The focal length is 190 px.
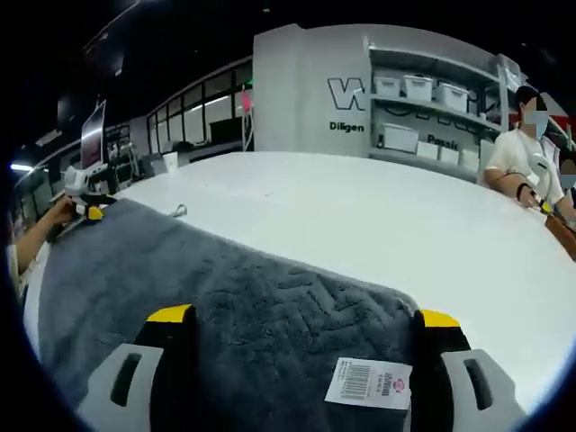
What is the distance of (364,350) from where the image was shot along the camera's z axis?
91 mm

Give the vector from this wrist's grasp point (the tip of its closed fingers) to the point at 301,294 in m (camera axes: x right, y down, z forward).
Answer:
(-0.008, -0.003, 0.008)

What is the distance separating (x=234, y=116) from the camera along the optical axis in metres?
3.201

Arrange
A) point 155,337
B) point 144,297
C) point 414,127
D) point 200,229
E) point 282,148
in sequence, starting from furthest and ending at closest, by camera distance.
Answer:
1. point 282,148
2. point 414,127
3. point 200,229
4. point 144,297
5. point 155,337

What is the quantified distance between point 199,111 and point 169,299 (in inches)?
194.02

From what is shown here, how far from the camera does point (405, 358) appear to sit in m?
0.080

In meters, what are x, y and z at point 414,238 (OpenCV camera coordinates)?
(0.146, 0.017, 0.207)

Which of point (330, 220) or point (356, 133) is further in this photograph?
point (356, 133)

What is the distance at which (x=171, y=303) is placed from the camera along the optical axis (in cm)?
11.9

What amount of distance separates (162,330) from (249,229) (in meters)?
0.176

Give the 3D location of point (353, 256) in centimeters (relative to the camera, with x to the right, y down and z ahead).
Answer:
(5.5, 3.2, 18.3)

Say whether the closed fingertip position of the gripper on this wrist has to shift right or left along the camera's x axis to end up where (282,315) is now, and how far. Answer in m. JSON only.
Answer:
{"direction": "left", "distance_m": 0.022}

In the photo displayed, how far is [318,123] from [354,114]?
496mm

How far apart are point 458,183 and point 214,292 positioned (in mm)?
750

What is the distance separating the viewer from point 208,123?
355.2 centimetres

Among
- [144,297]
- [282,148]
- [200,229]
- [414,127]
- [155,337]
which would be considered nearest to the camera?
[155,337]

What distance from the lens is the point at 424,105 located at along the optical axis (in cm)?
118.8

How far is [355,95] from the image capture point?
6.243 feet

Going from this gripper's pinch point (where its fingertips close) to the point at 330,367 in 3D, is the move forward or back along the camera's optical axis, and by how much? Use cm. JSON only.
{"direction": "back", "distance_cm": 4.4}

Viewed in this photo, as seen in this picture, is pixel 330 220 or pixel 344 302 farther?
pixel 330 220

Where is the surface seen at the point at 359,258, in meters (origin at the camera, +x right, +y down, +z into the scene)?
(0.061, 0.034, 0.180)

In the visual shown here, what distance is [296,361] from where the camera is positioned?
8.9cm

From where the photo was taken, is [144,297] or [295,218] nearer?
[144,297]

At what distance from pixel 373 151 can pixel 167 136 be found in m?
5.865

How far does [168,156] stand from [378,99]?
1.773m

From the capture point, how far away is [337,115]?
6.968ft

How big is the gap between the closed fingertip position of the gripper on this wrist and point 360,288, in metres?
0.039
